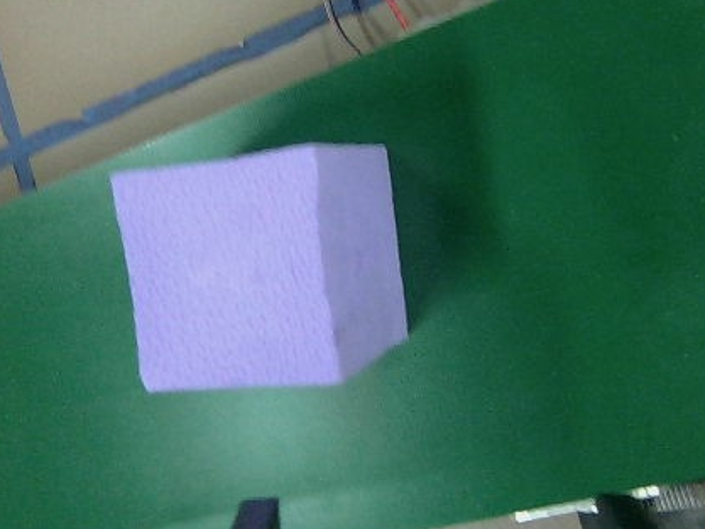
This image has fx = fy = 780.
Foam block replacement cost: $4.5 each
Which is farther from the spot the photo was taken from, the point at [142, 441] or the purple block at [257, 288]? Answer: point at [142, 441]
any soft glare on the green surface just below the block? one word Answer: Yes
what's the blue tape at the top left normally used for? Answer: Tape is normally used for sticking things down or marking lines.
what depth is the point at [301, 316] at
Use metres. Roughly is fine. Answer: 0.21
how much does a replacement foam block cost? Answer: A replacement foam block costs $4.5.
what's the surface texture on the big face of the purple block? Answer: Bumpy, slightly rippled
